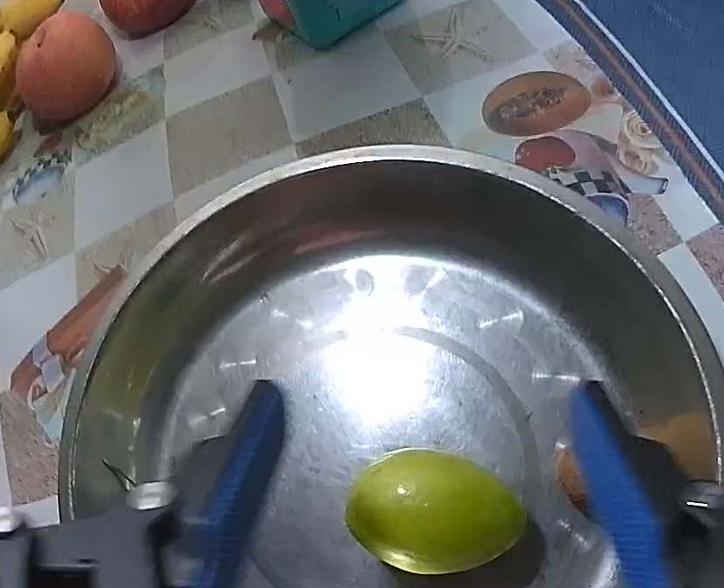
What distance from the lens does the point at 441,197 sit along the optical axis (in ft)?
0.65

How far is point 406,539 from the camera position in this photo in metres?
0.14

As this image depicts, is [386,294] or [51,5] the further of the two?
[51,5]

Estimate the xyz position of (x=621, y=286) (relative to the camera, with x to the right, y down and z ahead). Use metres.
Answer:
(0.086, -0.002, 0.164)

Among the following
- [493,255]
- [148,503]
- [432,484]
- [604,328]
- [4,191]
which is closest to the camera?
[148,503]

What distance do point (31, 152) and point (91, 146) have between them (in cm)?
6.7

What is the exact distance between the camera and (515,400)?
18.2 centimetres

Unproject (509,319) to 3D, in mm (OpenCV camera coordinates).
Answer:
(54, 10, 193)

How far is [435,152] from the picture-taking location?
0.19 m

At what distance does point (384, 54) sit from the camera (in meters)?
0.27

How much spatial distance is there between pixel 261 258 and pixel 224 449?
12.7 cm

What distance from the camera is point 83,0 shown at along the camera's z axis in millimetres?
357

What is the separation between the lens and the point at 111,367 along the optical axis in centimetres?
19.7

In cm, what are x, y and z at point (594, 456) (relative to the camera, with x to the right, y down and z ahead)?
(4.4, 3.2, 9.4)

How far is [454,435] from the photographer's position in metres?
0.18

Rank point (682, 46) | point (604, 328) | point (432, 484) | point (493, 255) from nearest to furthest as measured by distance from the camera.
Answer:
1. point (432, 484)
2. point (604, 328)
3. point (493, 255)
4. point (682, 46)

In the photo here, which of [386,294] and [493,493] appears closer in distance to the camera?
[493,493]

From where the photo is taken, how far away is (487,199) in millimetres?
189

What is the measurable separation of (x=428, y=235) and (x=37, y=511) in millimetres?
223

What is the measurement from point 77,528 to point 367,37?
27.6 centimetres

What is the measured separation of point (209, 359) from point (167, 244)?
0.162ft

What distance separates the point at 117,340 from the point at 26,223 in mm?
148

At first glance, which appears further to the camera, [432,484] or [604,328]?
[604,328]
